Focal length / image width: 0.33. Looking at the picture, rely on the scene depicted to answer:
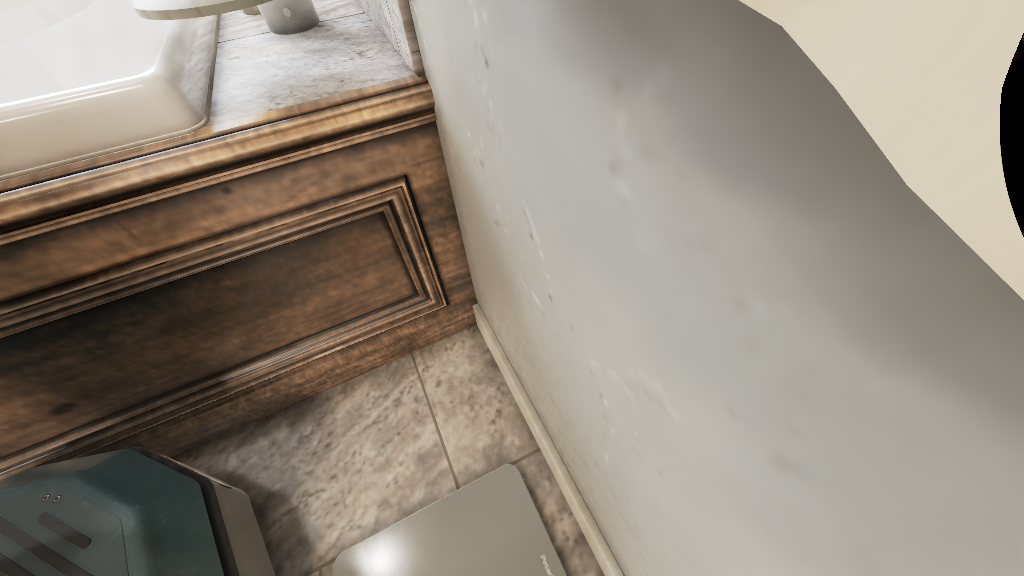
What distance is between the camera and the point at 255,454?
65.8cm

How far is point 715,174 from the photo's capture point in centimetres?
11.7

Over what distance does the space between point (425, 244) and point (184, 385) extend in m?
0.454

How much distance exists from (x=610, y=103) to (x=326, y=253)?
502mm

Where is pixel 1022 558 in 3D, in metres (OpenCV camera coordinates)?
(0.114, 0.061, 0.082)

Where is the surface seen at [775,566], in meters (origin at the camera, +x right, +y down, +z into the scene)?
(0.120, 0.127, 0.168)

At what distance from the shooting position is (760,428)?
0.143 metres

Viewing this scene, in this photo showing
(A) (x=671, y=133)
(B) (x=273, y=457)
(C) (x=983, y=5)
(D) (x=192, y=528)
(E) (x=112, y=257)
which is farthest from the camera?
(B) (x=273, y=457)

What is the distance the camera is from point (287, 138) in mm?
388

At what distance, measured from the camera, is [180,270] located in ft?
1.506

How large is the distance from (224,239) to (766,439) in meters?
0.553

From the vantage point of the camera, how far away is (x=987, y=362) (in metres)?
0.075

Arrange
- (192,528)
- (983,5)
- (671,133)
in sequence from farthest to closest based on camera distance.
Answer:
(192,528), (671,133), (983,5)

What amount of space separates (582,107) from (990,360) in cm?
15.0

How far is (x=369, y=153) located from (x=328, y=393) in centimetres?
49.6

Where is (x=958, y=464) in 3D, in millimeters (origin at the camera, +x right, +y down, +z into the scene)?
(105, 42, 87)

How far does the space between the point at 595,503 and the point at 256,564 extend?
452 mm

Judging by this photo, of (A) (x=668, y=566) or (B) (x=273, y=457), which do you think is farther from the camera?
(B) (x=273, y=457)

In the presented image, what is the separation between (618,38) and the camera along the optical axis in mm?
133

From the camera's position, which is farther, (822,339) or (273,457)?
(273,457)

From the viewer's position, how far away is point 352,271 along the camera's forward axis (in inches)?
23.01

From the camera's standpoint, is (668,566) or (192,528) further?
(192,528)

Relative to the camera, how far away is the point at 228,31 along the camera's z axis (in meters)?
0.576
